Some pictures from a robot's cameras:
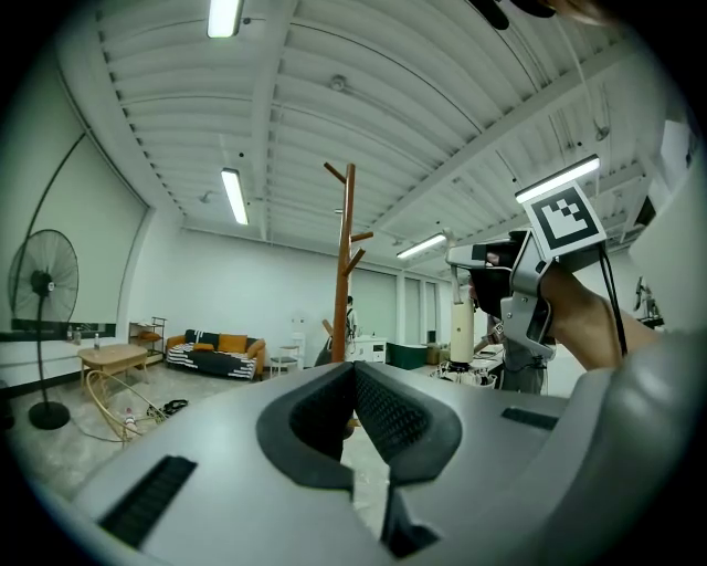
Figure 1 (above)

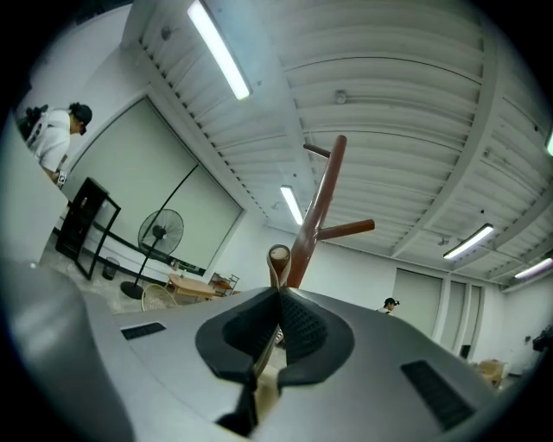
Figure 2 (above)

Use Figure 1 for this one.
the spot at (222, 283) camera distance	12.7ft.
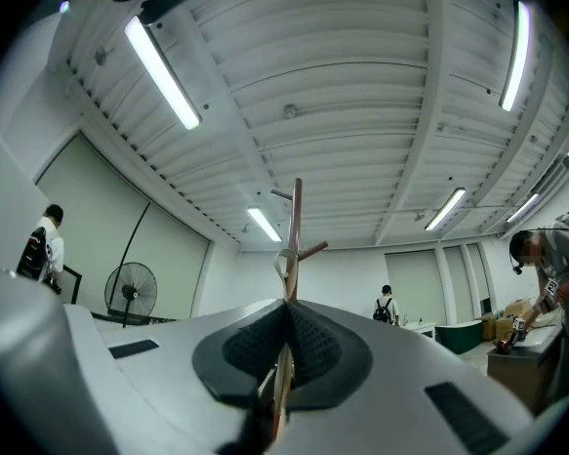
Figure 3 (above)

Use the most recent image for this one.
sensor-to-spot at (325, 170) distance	8.4ft.
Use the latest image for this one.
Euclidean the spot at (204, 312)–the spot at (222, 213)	10.6ft.
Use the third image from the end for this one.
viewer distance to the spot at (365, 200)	10.7ft.
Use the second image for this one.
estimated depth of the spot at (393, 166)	5.4ft.
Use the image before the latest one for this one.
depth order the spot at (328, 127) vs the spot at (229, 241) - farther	The spot at (229, 241).
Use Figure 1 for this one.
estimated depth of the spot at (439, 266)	20.4ft.
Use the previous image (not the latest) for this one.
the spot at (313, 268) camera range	14.2ft.
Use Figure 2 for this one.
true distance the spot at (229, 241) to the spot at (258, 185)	7.5ft.
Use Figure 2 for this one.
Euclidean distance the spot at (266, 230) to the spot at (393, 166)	16.6ft.
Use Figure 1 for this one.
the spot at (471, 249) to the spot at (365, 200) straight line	11.4ft.
